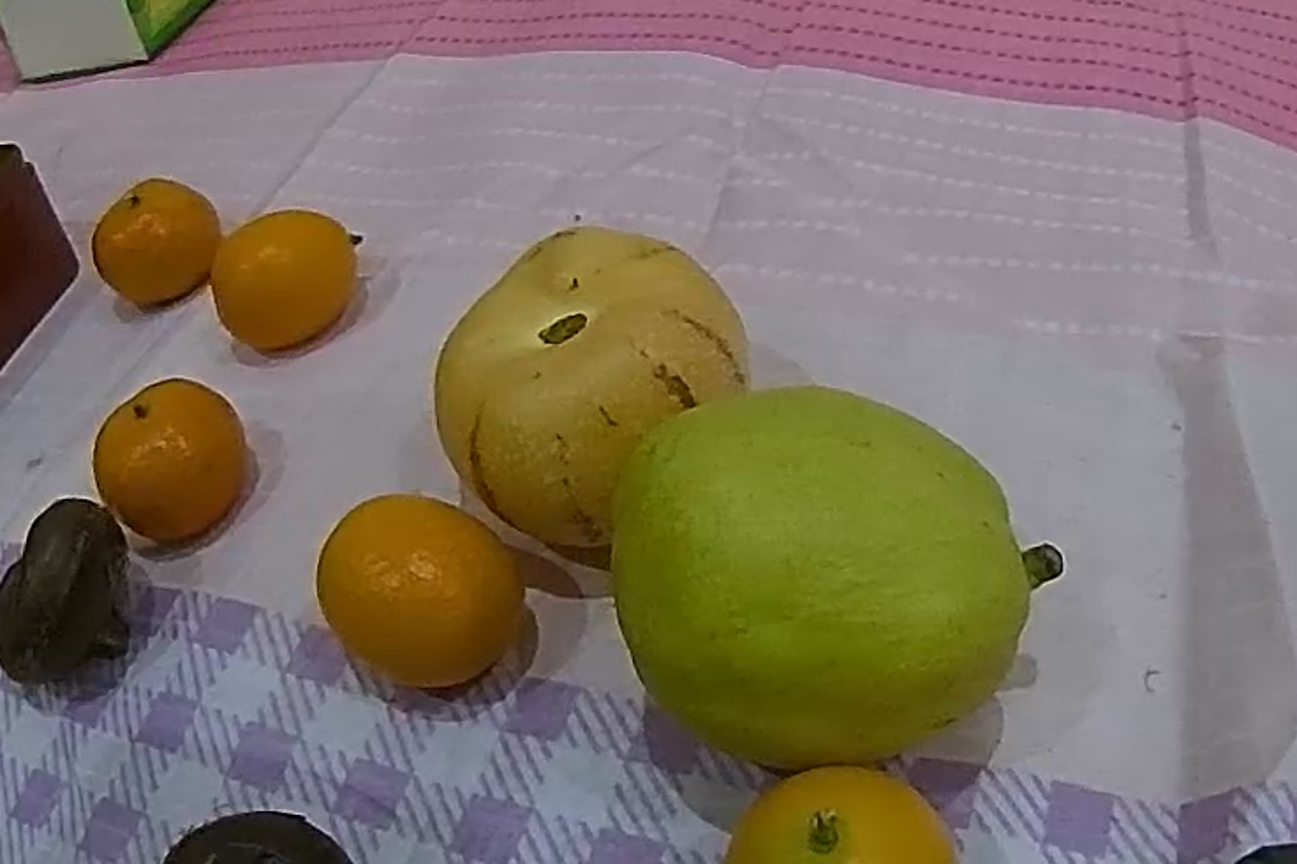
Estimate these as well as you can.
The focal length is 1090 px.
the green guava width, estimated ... 0.066 m
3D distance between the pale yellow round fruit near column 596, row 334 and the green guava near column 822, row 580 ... 0.077 m
